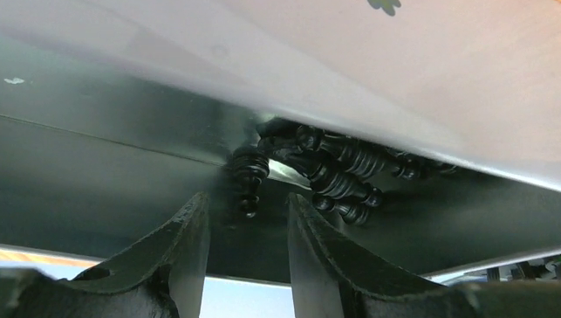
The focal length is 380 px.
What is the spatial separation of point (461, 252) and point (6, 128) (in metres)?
0.160

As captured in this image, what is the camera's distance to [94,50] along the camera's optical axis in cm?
3.6

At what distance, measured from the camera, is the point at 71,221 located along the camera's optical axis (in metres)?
0.127

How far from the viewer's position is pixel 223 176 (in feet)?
0.533

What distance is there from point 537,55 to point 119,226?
13.0cm

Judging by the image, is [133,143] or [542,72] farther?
[133,143]

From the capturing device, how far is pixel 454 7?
0.068m

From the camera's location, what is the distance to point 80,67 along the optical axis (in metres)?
0.110

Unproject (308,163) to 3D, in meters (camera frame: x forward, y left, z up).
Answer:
(0.140, -0.010, -0.002)

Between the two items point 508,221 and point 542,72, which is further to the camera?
point 508,221

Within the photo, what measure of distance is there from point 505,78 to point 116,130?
125 mm

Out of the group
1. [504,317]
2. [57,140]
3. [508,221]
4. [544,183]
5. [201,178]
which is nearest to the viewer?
[504,317]

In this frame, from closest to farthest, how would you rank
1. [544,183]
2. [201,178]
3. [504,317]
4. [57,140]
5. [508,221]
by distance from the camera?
[504,317] < [544,183] < [508,221] < [57,140] < [201,178]

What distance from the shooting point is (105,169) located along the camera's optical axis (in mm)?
140

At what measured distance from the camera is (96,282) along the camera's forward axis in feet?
0.207

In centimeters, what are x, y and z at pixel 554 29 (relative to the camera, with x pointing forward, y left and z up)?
(8.1, -5.6, 2.7)

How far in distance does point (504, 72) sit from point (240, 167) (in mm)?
106

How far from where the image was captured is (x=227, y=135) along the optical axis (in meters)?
0.145

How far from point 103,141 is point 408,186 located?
11.9 centimetres

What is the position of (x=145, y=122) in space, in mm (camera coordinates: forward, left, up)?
(136, 50, 13)

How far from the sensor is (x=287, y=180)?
6.66 inches

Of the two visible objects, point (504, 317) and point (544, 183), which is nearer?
point (504, 317)

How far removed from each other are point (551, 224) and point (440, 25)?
63 millimetres
